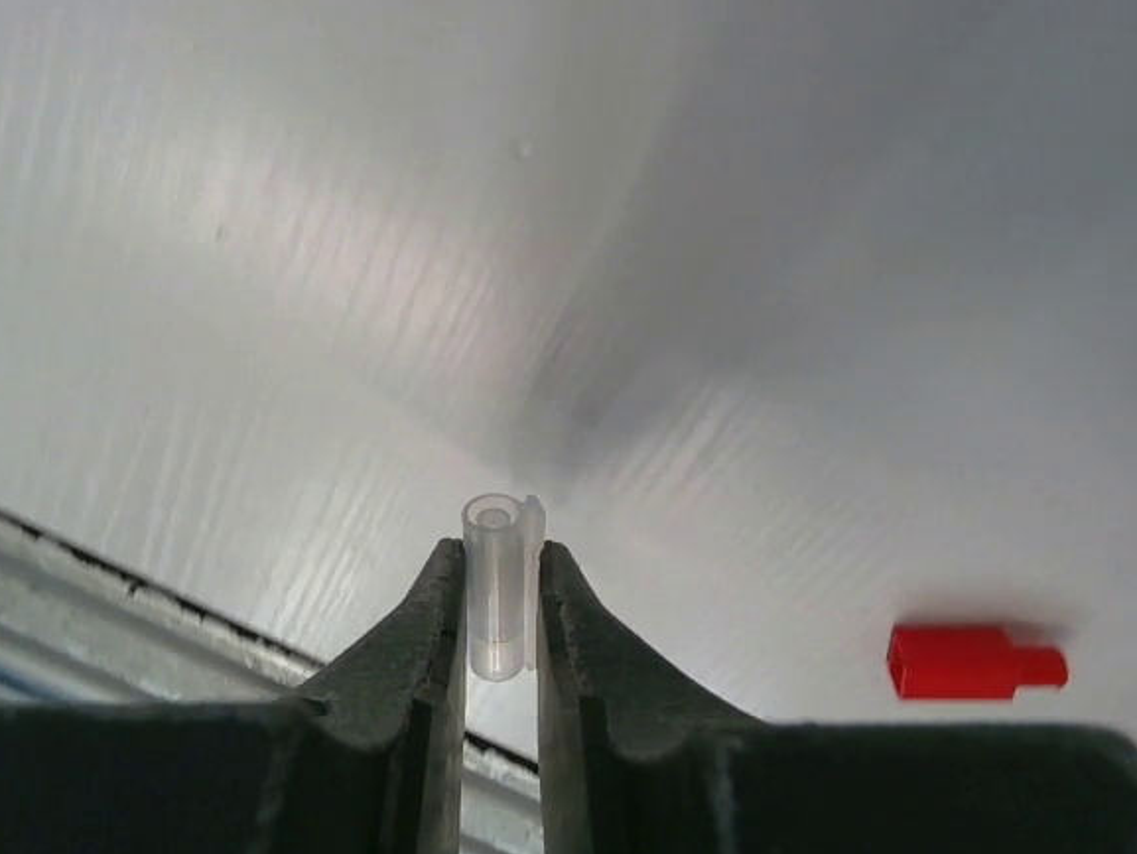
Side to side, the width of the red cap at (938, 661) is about 16 millimetres.
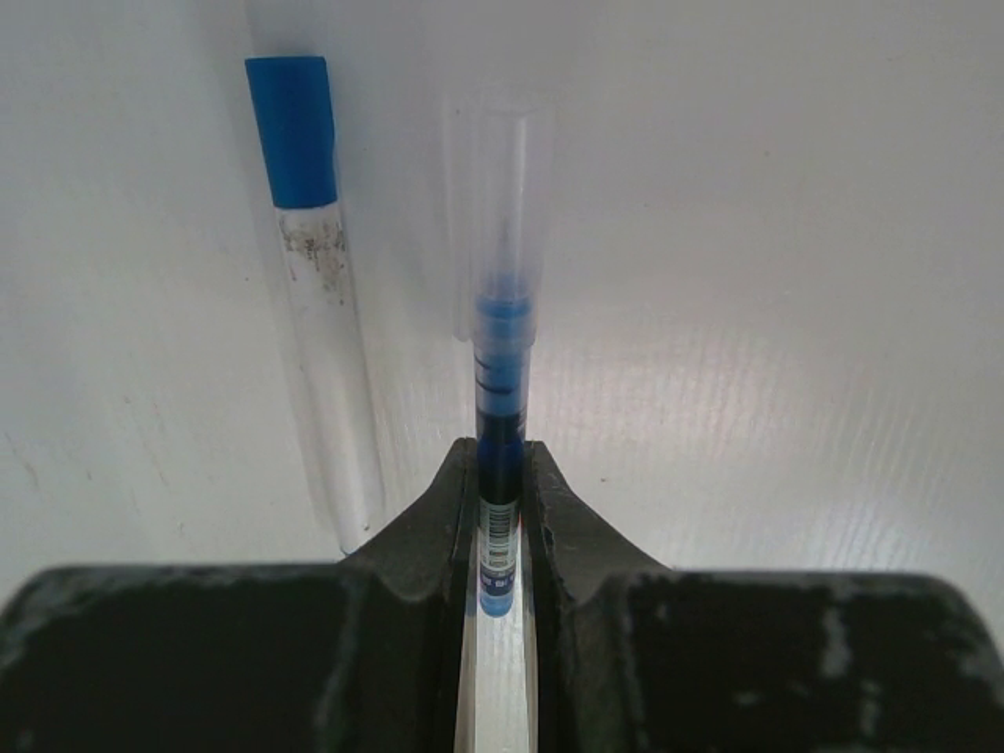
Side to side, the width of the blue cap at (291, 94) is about 16 millimetres.
